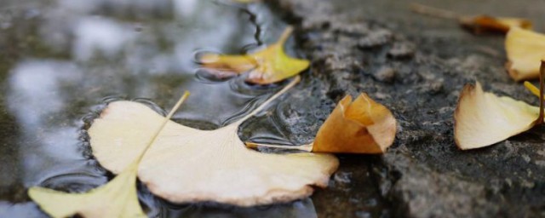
What's the camera depth reading for the leaf stem at (162,126)? Answer in inches.
=> 8.5
Where along the depth axis is the brown curled leaf at (357,128), counting from the camera? Answer in inches.
=> 7.8
From where this photo was taken, how far away is the brown ginkgo leaf at (204,160)? Answer in inches.
=> 8.0
How long is the brown ginkgo leaf at (204,160), as best you can tell? Answer in inches.
=> 2.6
Looking at the picture, what's the actual width of the brown curled leaf at (357,128)? Answer in inches.
=> 0.9
